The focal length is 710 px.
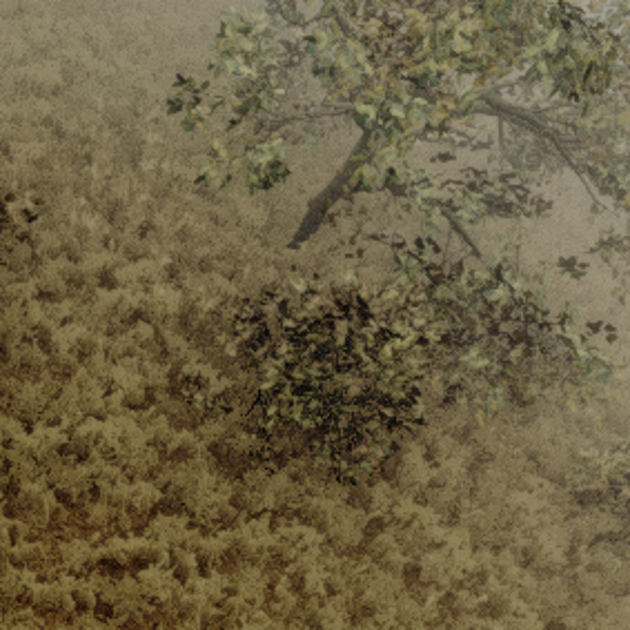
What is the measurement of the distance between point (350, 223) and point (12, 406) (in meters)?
8.59

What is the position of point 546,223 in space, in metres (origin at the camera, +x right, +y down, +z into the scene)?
(5.69, -2.23, 19.54)

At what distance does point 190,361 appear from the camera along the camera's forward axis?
960cm

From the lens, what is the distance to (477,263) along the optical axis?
1525 centimetres

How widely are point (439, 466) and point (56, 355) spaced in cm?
595

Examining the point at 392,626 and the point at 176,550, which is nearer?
the point at 176,550

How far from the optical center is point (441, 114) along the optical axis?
264 inches

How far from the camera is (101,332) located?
9.23 m

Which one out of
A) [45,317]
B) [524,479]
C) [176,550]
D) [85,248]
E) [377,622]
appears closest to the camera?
[176,550]

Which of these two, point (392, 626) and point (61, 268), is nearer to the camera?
point (392, 626)

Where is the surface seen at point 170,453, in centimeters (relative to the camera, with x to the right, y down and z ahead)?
(-186, 177, 880)

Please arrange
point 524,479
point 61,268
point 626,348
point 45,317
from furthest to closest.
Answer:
point 626,348
point 524,479
point 61,268
point 45,317

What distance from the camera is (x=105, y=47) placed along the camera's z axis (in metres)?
15.7

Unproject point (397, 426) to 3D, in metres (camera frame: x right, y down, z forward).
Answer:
(0.91, 1.32, 8.51)

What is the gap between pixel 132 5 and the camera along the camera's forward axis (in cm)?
1847

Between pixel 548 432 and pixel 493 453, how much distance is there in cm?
121

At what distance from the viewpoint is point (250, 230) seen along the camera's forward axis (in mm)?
12982

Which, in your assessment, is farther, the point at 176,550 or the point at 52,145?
the point at 52,145

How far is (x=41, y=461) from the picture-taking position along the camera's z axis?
763 centimetres

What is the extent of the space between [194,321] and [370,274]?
4.18 metres

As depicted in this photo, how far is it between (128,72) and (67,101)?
1.50 m

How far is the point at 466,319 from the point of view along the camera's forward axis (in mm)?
10801

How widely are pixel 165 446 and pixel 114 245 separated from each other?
356cm
